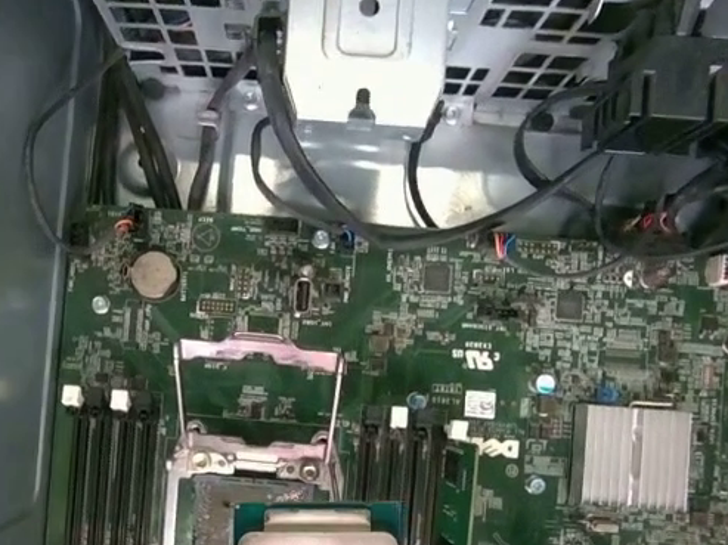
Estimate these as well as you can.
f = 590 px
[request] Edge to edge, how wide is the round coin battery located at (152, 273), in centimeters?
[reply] 2.1 cm
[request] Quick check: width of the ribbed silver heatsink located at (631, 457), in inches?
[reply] 1.9 in
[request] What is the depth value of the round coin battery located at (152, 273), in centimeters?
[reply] 25.2 cm
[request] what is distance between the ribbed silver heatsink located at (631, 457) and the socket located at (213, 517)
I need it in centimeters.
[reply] 17.5 cm
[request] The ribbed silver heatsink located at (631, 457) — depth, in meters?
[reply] 0.238 m
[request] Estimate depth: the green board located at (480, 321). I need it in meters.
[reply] 0.254 m
